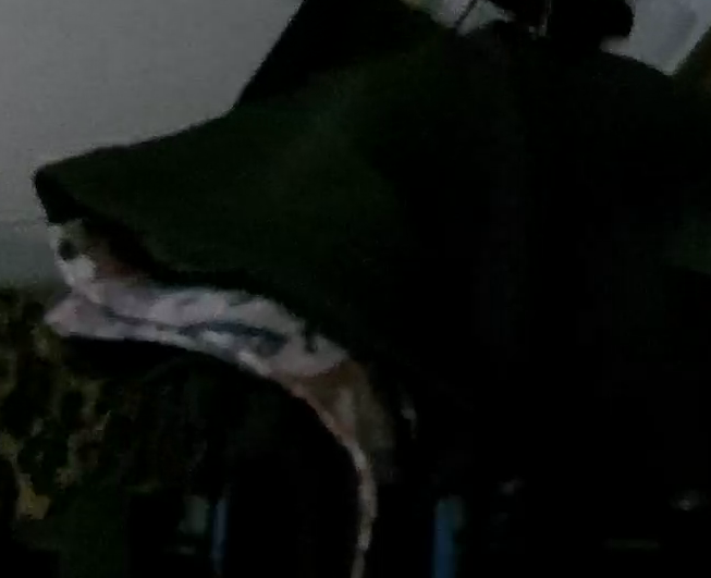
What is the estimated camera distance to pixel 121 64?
395 millimetres

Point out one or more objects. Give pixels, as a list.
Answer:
- black garment (443,189)

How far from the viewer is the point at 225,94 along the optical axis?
0.444 meters

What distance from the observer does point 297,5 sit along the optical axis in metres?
0.421

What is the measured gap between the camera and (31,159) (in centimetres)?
40.9

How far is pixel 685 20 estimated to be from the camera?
146.7 cm

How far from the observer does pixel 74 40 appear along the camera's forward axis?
1.215ft

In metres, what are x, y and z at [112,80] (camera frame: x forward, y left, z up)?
(0.399, 0.127, 0.109)

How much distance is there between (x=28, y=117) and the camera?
38.8 cm

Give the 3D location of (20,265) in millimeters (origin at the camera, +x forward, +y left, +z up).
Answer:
(458, 202, 13)

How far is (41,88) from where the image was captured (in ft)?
1.250
